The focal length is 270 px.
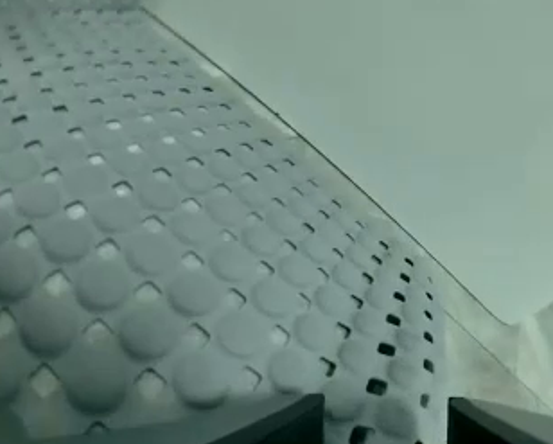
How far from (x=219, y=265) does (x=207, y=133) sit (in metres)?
0.094

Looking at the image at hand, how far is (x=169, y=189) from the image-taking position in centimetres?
15.6

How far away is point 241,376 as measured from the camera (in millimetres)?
107

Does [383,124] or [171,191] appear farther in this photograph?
[383,124]

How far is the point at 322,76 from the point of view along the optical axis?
0.275 metres

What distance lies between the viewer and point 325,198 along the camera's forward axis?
0.196 meters

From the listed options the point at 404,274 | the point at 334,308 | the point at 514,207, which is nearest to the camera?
the point at 334,308

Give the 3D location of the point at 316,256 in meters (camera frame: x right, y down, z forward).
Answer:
(0.022, 0.019, 0.151)

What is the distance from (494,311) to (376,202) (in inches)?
8.01

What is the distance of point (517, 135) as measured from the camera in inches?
7.09

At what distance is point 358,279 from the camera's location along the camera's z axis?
14.6 centimetres

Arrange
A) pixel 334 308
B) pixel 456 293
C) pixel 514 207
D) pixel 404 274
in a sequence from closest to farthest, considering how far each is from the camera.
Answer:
pixel 334 308 < pixel 404 274 < pixel 514 207 < pixel 456 293

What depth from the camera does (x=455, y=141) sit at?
0.218 m

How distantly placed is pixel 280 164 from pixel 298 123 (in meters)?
0.134

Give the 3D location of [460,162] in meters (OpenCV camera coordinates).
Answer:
(0.171, -0.065, 0.221)

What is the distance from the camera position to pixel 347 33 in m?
0.246

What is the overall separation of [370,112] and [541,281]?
27.1cm

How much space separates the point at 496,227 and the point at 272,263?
23.6cm

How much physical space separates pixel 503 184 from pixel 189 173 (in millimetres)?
265

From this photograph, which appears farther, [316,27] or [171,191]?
[316,27]

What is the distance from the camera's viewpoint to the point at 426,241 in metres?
0.265

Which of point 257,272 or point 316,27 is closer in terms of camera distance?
point 257,272

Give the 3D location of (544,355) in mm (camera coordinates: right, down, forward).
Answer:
(382, 195, 231)
